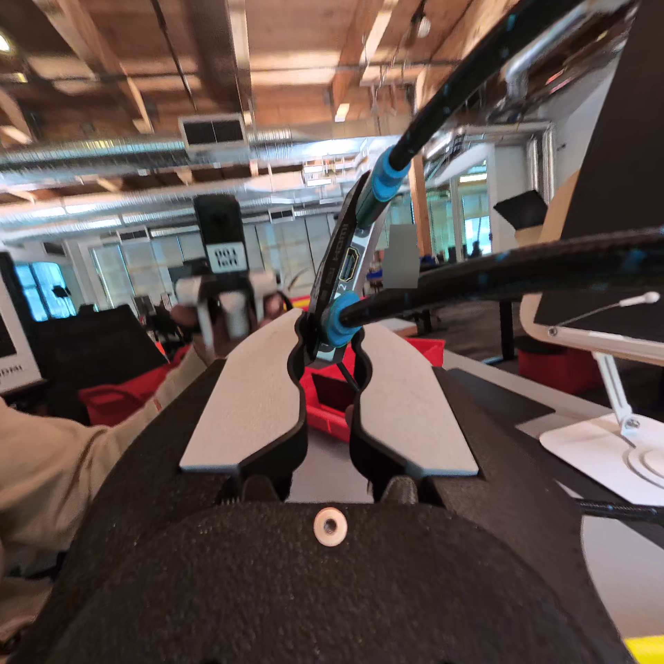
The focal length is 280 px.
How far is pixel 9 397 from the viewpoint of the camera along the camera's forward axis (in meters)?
0.593

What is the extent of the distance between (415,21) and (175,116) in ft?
9.923

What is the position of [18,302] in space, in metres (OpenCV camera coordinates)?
(-0.689, -0.064, 0.613)

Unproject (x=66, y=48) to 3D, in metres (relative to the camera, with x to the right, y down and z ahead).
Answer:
(-2.424, -2.595, 2.548)

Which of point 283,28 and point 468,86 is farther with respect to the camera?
point 283,28

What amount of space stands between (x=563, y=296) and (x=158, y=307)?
4599mm

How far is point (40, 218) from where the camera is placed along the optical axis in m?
4.654

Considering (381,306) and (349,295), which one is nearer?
(381,306)

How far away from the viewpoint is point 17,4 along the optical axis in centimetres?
214.5

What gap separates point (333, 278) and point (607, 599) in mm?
331

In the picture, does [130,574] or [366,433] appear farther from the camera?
[366,433]

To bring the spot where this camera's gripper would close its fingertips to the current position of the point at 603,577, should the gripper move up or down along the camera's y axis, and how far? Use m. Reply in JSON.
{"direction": "down", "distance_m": 0.212}

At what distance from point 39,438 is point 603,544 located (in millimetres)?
603

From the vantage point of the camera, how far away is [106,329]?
1.115 metres

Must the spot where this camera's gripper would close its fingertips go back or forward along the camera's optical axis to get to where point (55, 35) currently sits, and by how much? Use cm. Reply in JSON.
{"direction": "forward", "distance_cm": 227.7}

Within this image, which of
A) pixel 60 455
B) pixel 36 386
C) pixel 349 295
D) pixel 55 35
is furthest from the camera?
pixel 55 35

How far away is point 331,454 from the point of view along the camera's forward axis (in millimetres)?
456

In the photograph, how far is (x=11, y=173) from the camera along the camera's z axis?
2.976m

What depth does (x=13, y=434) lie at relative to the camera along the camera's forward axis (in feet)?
1.030

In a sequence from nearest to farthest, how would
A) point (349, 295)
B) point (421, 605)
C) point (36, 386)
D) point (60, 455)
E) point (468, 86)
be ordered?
point (421, 605) → point (468, 86) → point (349, 295) → point (60, 455) → point (36, 386)

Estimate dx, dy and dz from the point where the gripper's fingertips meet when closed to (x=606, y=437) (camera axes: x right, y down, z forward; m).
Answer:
(0.371, 0.151, 0.232)

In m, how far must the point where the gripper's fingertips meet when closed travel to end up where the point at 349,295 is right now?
0.042

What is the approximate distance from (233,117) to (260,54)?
2.373ft

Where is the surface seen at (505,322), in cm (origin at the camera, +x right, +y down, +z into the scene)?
(148.6, -7.9, 239.1)

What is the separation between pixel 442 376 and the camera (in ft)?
0.295

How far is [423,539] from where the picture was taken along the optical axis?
4.8 centimetres

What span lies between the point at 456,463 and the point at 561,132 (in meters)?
5.962
